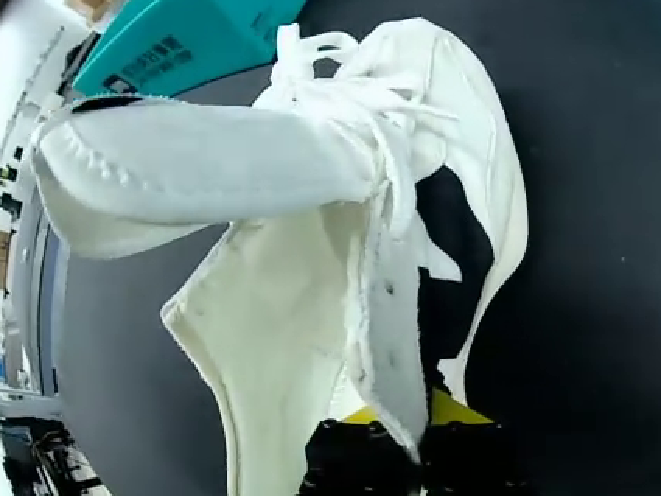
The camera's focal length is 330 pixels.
Need to know how much deeper the spot at (215, 100) is than the spot at (546, 13). Answer: 15.1 centimetres.
is the spot at (353, 34) more distant from the lens than the spot at (655, 277)
Write 1 for yes and 0 for no. Answer: 1
Range to the spot at (506, 286)? Answer: 16.4 centimetres.
Report the depth value at the spot at (468, 378). Answer: 16.4 centimetres.
Find the distance between the spot at (627, 83) and the camera. Answer: 14.2 centimetres.
